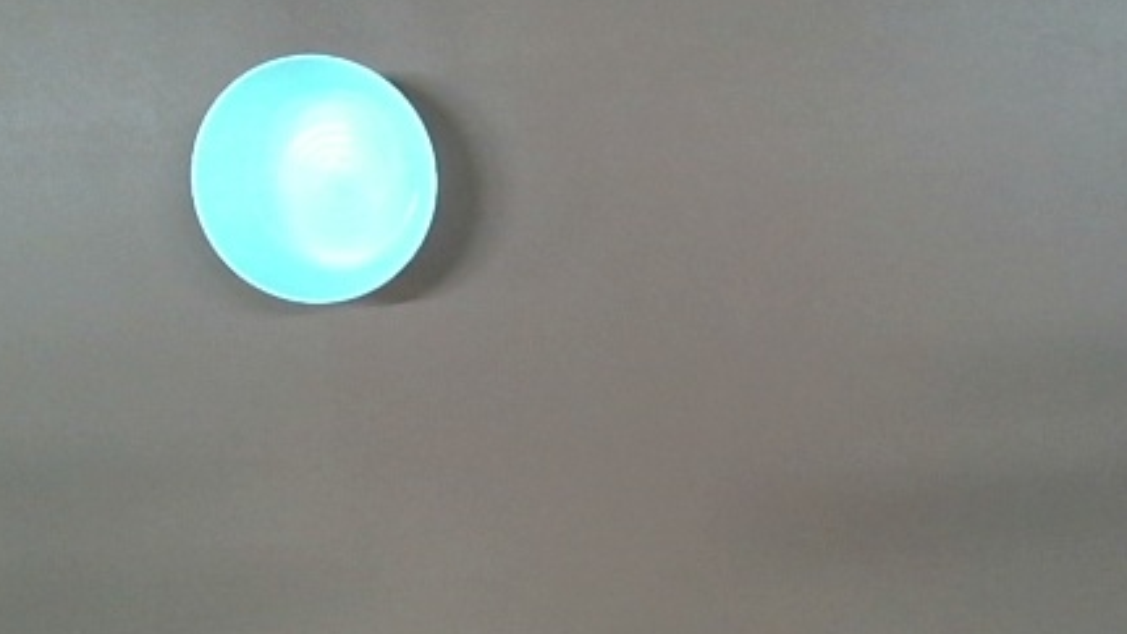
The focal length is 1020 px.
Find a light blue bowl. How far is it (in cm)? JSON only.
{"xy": [313, 150], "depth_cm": 52.1}
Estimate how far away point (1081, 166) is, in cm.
51.8
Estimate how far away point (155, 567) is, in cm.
56.5
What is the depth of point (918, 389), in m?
0.536
